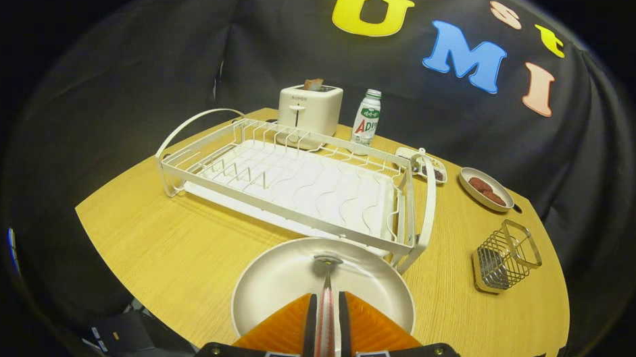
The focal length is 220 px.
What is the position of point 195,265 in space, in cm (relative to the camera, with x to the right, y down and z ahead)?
(-15.8, 11.9, 22.9)

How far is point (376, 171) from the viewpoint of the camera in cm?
46.9

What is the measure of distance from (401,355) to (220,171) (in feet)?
1.40

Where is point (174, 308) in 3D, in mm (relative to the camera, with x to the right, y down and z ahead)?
(-170, 158, 168)

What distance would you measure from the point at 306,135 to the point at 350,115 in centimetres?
47.0

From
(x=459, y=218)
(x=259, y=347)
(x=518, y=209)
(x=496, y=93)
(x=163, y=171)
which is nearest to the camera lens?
(x=259, y=347)

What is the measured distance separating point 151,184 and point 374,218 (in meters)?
0.45

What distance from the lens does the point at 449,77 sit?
2.212ft

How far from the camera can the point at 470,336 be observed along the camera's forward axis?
0.16 metres

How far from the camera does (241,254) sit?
0.843 ft

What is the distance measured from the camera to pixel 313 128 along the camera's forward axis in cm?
50.3

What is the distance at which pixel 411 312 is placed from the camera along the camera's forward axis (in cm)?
16.3

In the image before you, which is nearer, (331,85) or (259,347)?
(259,347)

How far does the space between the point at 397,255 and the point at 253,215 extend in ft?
0.69

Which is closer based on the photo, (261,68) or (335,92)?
(335,92)

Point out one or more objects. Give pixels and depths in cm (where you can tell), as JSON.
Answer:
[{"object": "small dish", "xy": [486, 189], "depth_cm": 51.0}, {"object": "small bottle", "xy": [367, 118], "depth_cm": 51.0}, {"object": "spoon", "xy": [326, 309]}, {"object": "small wire basket", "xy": [505, 258]}, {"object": "white toaster", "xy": [309, 110], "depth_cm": 47.5}, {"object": "dish rack", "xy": [299, 181], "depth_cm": 40.5}]

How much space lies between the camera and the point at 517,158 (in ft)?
2.20

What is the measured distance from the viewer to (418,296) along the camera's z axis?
226mm
